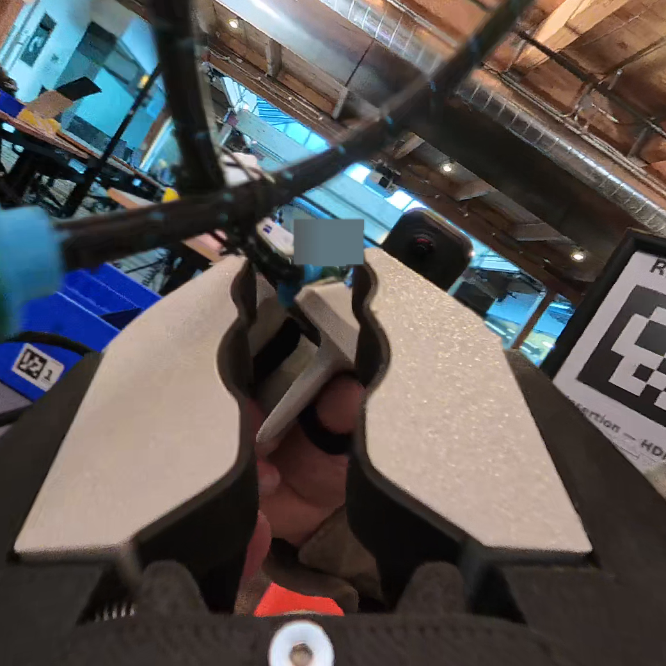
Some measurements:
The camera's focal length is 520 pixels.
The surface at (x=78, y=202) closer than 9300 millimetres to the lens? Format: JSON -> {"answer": true}
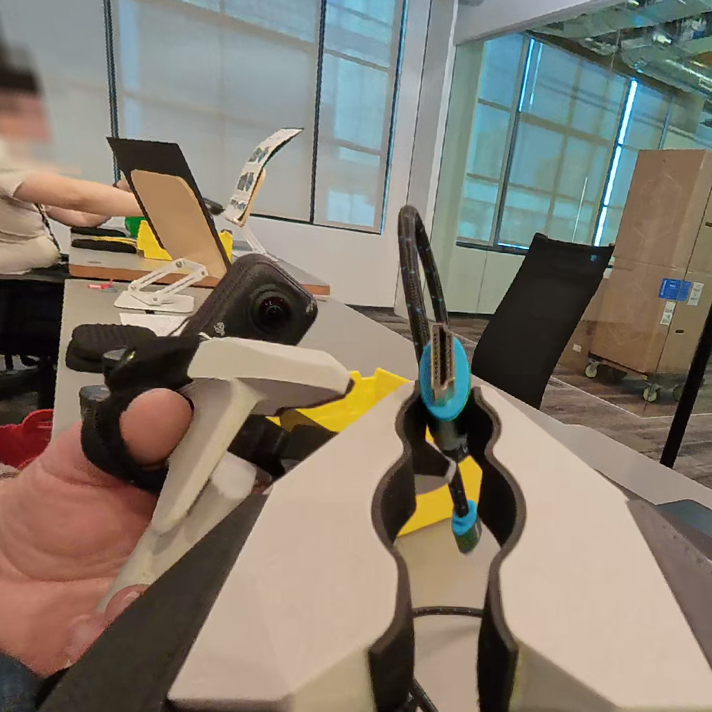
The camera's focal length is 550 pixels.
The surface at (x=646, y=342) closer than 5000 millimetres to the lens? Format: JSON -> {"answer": true}
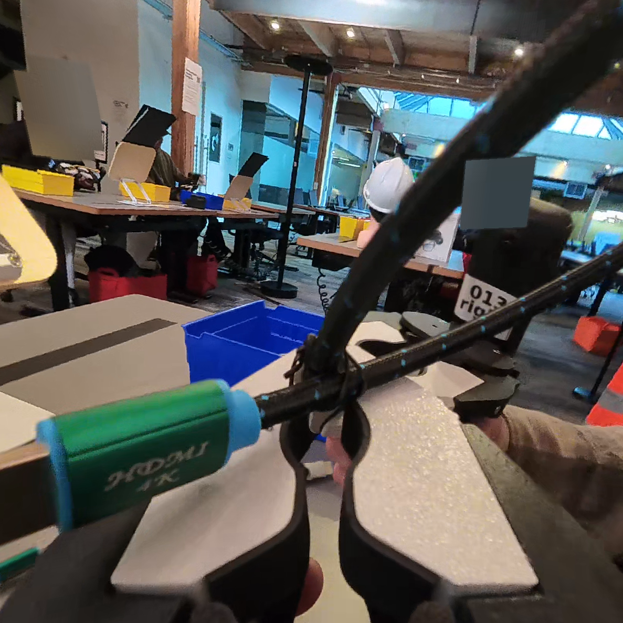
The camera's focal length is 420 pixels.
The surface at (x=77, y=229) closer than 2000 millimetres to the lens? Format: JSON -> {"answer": false}
